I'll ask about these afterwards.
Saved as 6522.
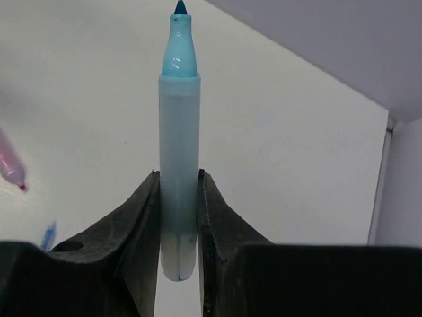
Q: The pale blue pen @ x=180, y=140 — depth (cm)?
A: 12.3
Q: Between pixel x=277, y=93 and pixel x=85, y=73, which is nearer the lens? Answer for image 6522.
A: pixel x=85, y=73
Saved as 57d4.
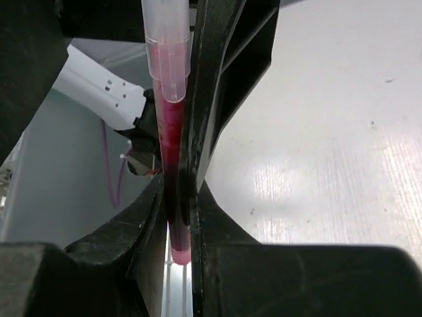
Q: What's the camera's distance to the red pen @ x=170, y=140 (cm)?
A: 11.2
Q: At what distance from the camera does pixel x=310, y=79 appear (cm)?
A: 59.1
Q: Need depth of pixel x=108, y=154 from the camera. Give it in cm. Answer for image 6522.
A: 44.9
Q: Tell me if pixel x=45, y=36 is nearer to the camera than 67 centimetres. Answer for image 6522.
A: Yes
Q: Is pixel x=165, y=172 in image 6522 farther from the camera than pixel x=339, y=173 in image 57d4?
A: No
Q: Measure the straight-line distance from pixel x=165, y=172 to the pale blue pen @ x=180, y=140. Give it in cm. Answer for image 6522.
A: 1.4
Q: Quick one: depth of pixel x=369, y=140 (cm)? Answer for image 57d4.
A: 51.3
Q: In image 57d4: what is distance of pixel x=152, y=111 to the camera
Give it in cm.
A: 53.1
